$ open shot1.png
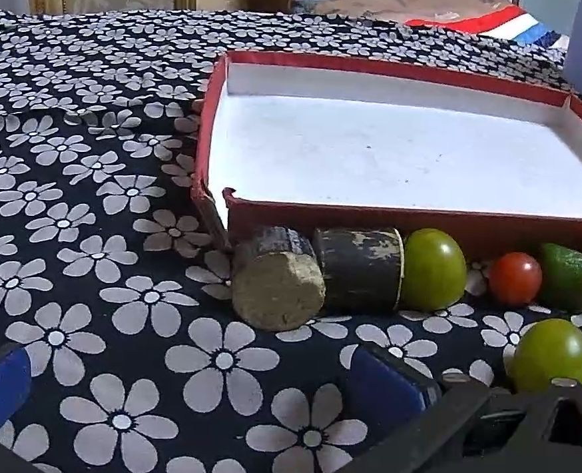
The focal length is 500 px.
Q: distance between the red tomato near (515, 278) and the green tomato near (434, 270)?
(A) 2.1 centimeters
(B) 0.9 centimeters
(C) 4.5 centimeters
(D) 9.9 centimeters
(C)
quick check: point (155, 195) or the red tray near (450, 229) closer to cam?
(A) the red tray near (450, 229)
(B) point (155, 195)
(A)
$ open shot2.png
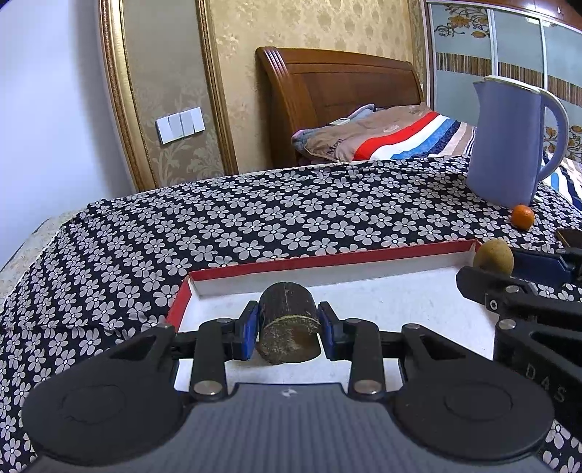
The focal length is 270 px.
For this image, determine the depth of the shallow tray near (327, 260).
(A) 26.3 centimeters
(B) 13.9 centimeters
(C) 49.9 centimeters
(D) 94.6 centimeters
(A)
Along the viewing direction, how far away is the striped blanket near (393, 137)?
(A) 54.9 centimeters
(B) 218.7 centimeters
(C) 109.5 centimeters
(C)
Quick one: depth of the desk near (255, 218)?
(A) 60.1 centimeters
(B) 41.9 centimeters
(B)
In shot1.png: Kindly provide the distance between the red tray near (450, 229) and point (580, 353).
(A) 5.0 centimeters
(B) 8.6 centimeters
(B)
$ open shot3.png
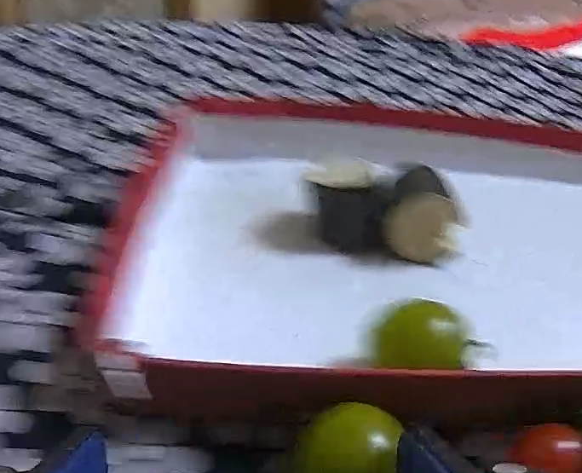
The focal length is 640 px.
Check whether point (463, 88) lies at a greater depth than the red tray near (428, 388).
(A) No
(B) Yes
(B)
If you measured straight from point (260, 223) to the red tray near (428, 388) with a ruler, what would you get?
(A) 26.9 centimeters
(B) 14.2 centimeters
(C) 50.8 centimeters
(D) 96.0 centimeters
(B)
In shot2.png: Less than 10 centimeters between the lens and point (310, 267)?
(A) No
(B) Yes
(A)
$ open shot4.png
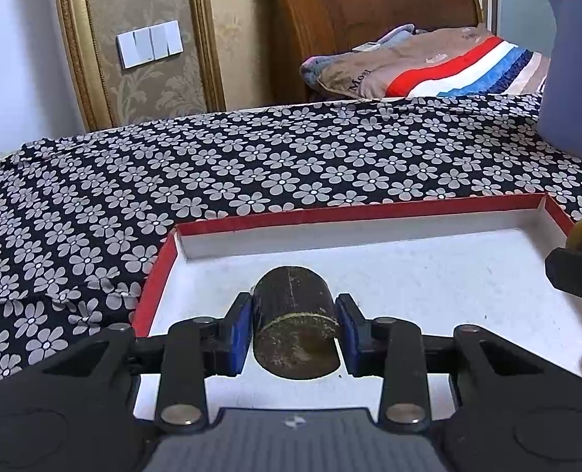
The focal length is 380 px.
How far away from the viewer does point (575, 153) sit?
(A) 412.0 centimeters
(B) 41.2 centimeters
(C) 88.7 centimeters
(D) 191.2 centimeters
(B)
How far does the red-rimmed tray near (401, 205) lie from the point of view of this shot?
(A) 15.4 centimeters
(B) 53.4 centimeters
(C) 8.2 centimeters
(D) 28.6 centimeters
(D)
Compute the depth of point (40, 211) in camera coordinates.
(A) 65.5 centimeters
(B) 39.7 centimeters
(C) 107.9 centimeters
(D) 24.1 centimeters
(B)
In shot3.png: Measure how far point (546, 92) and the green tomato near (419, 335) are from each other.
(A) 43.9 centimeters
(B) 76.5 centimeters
(A)
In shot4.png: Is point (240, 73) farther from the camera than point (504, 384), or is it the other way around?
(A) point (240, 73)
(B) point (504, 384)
(A)
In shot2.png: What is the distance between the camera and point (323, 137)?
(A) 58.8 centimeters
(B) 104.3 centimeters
(B)
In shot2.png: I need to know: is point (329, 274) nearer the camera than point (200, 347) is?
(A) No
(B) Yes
(A)
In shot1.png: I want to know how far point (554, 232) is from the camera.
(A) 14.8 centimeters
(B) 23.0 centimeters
(B)
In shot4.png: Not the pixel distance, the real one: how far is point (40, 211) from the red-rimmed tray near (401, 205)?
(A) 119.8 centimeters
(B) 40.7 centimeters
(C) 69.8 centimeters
(B)
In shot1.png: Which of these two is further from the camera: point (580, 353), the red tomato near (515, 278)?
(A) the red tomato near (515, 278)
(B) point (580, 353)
(A)
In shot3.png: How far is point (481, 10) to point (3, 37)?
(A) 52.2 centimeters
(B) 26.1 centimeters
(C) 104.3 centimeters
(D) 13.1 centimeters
(C)
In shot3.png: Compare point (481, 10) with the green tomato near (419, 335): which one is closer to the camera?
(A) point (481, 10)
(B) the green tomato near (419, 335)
(B)
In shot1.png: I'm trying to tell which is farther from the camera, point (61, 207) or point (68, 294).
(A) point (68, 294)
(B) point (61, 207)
(B)
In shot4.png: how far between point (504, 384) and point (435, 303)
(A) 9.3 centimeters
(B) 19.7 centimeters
(B)
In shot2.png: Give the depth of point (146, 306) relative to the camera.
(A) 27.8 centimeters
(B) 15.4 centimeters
(A)
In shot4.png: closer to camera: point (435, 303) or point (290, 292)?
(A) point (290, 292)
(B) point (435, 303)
(A)
